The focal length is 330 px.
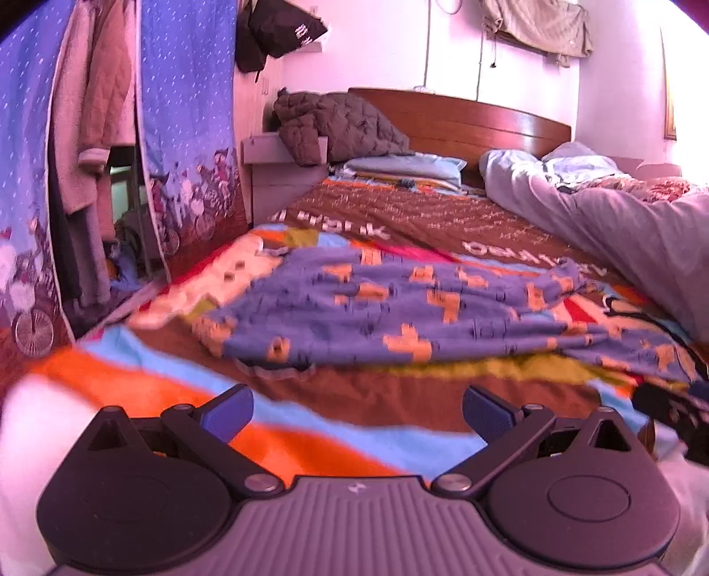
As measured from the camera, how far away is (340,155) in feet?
4.842

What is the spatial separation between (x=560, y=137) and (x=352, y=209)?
1708mm

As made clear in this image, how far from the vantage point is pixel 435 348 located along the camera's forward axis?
1.050 feet

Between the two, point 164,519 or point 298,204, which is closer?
point 164,519

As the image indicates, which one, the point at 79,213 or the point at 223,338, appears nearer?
the point at 223,338

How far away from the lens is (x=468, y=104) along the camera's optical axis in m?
1.652

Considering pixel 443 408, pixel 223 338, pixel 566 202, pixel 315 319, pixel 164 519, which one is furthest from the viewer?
pixel 566 202

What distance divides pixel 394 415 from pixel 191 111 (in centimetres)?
112.3

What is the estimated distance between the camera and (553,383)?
11.34 inches

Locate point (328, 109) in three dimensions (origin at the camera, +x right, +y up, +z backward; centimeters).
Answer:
(-14.4, 96.8, -143.5)

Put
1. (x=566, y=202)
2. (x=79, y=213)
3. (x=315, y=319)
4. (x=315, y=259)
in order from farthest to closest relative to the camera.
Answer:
(x=566, y=202) → (x=79, y=213) → (x=315, y=259) → (x=315, y=319)

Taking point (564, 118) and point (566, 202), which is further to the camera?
point (564, 118)

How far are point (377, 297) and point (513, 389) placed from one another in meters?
0.193

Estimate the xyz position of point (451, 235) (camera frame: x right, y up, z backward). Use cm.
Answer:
(22.3, 16.6, -75.8)

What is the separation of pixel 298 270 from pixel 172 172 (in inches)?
28.05

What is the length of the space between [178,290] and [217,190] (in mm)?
893

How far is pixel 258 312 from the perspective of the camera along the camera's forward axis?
338 millimetres

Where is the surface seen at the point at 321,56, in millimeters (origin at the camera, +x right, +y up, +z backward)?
(-231, 1562, -1652)

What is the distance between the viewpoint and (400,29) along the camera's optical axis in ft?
4.936

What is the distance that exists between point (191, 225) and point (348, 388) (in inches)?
36.95

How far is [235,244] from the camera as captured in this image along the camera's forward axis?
1.683ft

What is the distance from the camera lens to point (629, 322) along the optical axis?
43.6 cm

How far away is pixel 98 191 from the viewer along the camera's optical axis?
657 millimetres
